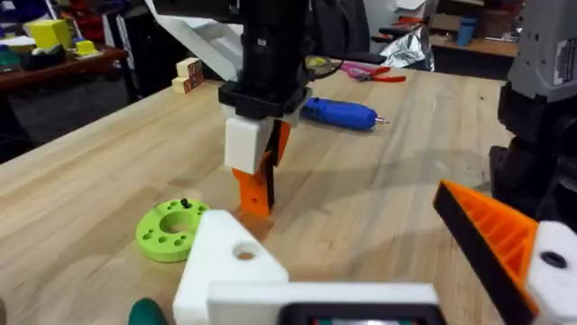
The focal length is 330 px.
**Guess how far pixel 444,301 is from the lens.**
Around 317 millimetres.

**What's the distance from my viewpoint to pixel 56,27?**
Around 1320 millimetres.

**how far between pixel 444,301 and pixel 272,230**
Around 193 millimetres.

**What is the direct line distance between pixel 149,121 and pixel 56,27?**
Around 1054 millimetres.

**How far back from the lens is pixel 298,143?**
Around 570 millimetres.

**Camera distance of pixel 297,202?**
Around 438 millimetres.

